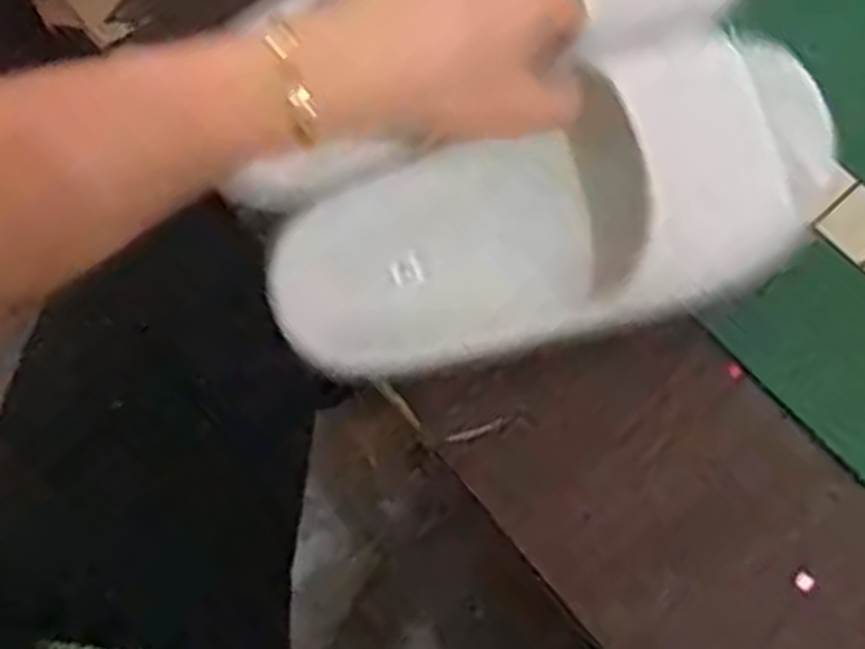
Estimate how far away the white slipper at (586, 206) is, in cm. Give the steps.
Edge pixels: (277, 323), (830, 113)
True size across the line of sight ≈ 26.1 cm
Apparent size = √((830 - 277)² + (323 - 113)²) = 592 px
Focal length ≈ 1040 px
Distance = focal length × true size / apparent size = 1040 × 26.1 / 592 = 45.9 cm
